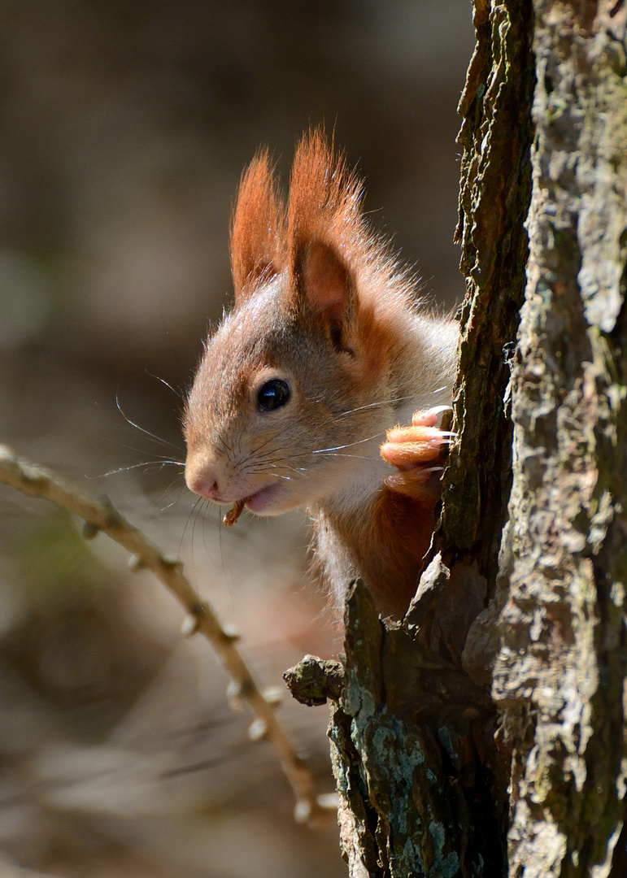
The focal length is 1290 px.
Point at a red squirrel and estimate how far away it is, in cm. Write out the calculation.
Location: (324, 380)
Edges: (303, 138), (380, 612)
Apparent size = sqrt((380 - 303)**2 + (612 - 138)**2) = 480 px
Real size ~ 12.0 cm
Depth = focal length * real size / apparent size = 1290 * 12.0 / 480 = 32.2 cm
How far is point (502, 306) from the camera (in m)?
0.240
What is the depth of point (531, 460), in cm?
21.5
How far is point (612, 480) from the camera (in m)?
0.202
